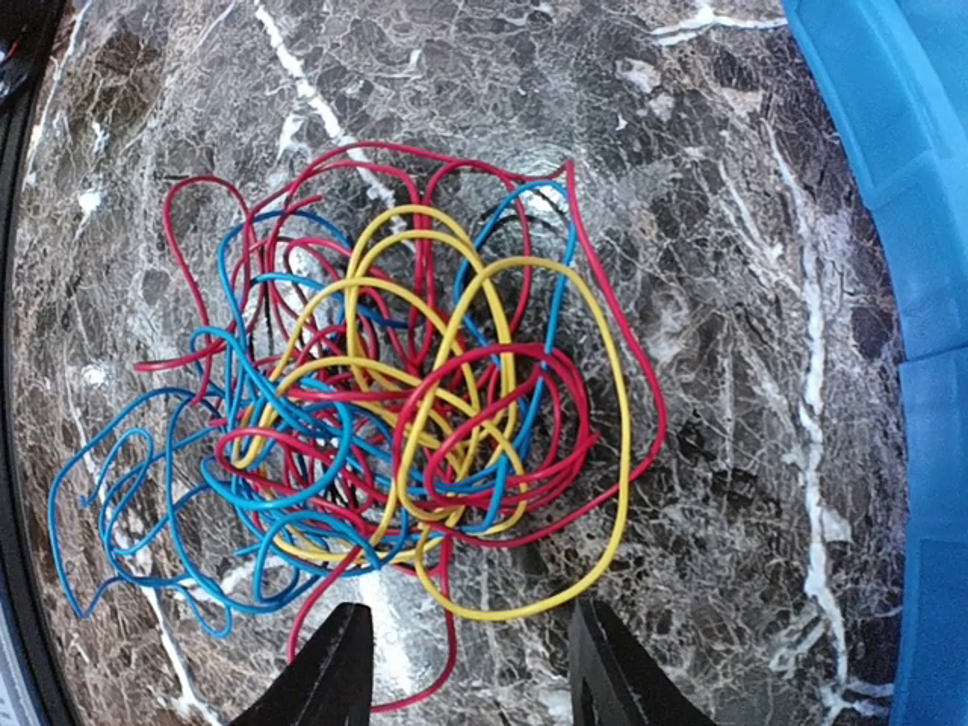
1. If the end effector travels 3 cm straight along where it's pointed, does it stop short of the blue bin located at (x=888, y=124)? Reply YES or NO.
YES
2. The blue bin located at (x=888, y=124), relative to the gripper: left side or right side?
right
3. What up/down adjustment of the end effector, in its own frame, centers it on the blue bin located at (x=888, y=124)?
up by 10.2 cm
